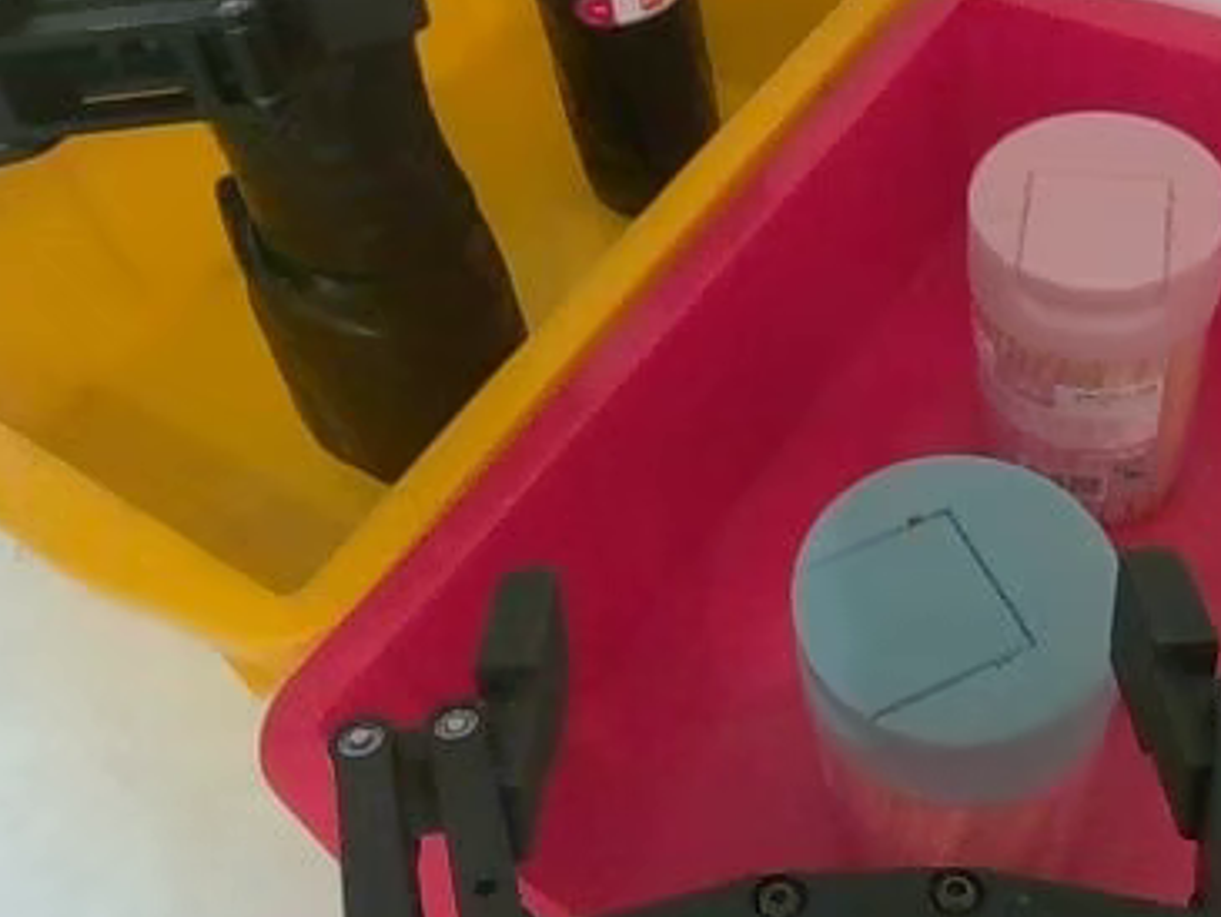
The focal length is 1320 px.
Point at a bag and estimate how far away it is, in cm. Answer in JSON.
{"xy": [352, 242], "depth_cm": 25.7}
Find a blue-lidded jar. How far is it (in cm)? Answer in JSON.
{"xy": [951, 624], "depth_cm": 19.0}
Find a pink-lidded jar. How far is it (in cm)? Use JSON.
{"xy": [1092, 309], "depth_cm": 23.8}
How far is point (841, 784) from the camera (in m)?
0.209
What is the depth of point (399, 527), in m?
0.228
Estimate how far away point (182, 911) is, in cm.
26.3
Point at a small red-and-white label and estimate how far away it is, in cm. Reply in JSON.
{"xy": [633, 5], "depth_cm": 32.8}
